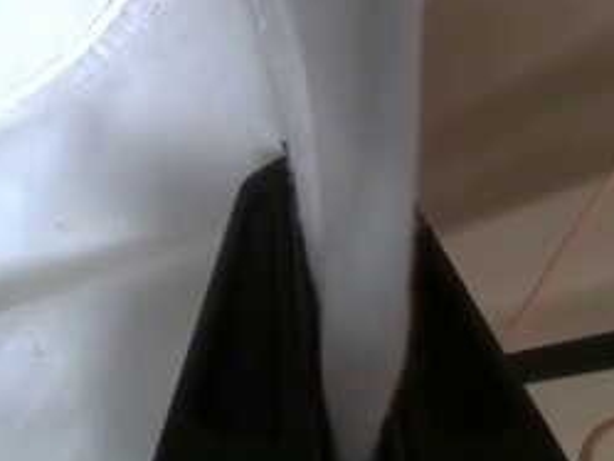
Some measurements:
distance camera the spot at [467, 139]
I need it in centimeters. 74.0 centimeters
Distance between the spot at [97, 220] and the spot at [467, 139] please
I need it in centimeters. 60.1 centimeters
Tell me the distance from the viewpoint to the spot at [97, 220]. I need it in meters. 0.177 meters
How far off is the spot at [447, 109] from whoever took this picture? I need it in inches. 29.0 inches
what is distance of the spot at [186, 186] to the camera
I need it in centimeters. 16.4 centimeters
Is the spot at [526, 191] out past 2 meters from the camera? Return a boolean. false
